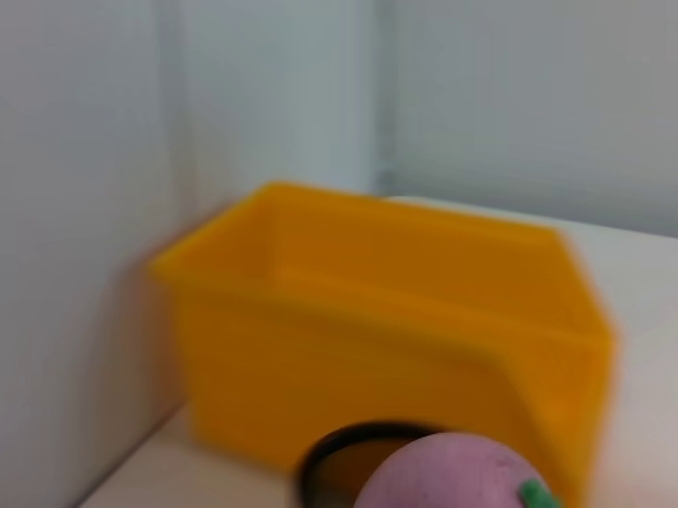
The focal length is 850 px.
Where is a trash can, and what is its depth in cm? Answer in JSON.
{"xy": [396, 327], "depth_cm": 37.7}
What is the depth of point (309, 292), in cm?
54.5
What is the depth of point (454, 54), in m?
0.796
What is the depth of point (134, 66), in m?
0.449
